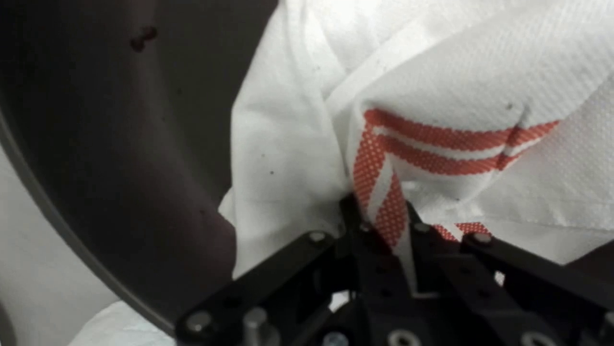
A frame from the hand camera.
From where this photo was taken, how far away is the point at (457, 192)?
a) 0.058 m
b) 0.115 m
c) 0.081 m
d) 0.162 m
d
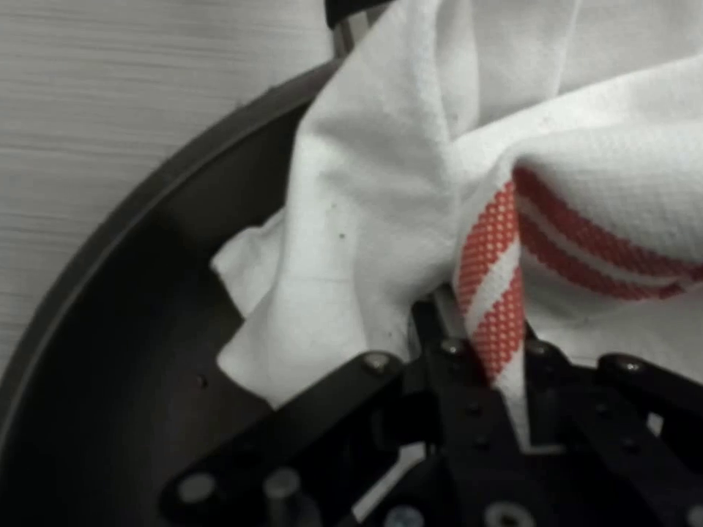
From where this photo was taken, how far away is the towel at (390, 197)?
a) 0.310 m
b) 0.149 m
b
